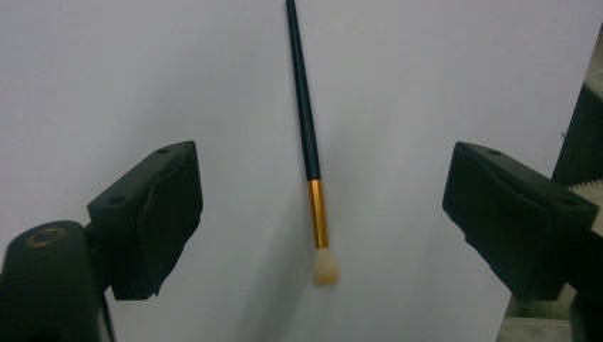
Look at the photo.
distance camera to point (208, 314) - 16 cm.
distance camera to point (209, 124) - 17 cm.
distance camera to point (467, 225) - 9 cm.
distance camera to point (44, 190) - 16 cm.
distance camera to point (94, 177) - 16 cm.
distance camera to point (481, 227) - 9 cm.
